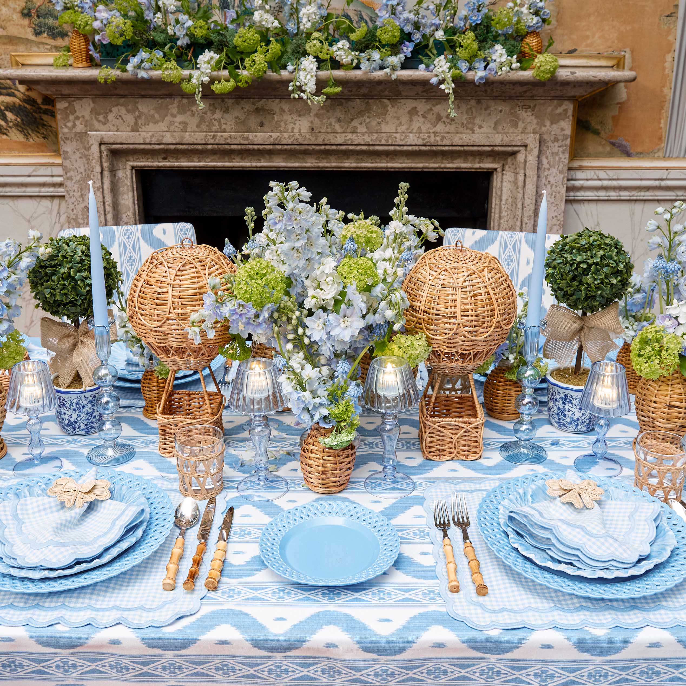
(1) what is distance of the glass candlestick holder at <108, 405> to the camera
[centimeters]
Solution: ~195.0 centimeters
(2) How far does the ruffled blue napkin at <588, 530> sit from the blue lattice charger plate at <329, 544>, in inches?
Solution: ~17.2 inches
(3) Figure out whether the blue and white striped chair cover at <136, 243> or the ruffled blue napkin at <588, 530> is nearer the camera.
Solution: The ruffled blue napkin
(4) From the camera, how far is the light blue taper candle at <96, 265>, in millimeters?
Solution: ~1898 millimeters
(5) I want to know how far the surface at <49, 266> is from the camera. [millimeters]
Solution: ~2006 millimeters
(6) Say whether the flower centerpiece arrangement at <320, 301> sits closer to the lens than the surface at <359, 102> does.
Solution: Yes
